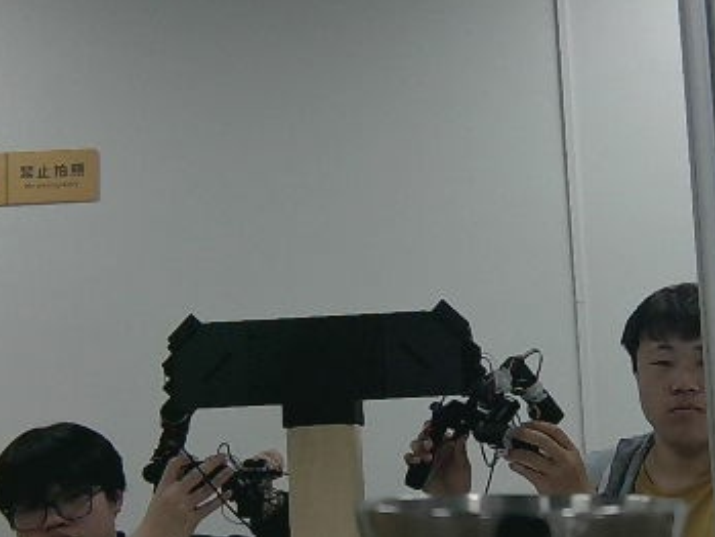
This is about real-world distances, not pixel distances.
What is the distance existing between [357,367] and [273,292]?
4.547 ft

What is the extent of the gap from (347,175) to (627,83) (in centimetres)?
82.9

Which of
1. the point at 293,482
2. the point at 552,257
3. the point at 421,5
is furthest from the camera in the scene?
the point at 421,5

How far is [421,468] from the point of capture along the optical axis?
4.242 feet

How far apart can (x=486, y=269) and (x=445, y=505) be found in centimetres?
250.2

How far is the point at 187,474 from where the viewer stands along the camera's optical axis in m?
1.450

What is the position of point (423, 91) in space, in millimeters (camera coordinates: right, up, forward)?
(187, 497, 2738)

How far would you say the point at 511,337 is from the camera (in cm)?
258.3

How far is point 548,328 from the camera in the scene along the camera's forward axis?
2.576m

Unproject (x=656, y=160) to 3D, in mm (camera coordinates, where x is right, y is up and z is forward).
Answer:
(832, 301, 2628)

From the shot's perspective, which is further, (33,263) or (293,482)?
(33,263)

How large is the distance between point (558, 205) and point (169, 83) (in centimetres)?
114.7

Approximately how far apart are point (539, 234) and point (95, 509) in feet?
4.920

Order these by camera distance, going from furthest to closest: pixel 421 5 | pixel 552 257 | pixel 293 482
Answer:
pixel 421 5
pixel 552 257
pixel 293 482

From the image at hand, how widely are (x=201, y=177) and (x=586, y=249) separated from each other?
108.9cm

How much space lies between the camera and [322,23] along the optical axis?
2803 millimetres

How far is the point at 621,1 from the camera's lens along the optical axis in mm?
2725

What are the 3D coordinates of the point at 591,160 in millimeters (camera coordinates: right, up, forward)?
(651, 300, 2647)

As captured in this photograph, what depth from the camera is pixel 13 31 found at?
113.09 inches

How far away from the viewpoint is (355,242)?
2.672m

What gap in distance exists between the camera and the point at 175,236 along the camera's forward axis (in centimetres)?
271.6

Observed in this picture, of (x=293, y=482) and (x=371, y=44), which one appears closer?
(x=293, y=482)
